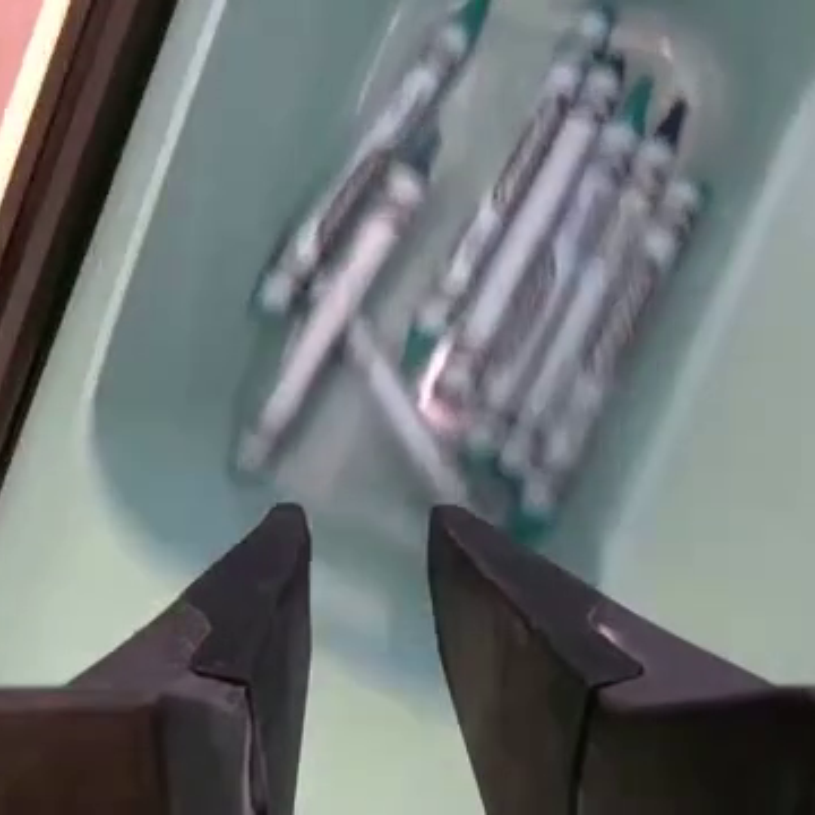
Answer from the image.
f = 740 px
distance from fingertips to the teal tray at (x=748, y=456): 11.2cm
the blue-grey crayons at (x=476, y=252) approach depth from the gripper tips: 8.1cm
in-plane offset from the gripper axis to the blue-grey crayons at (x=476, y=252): right by 3.1cm, up by 3.2cm
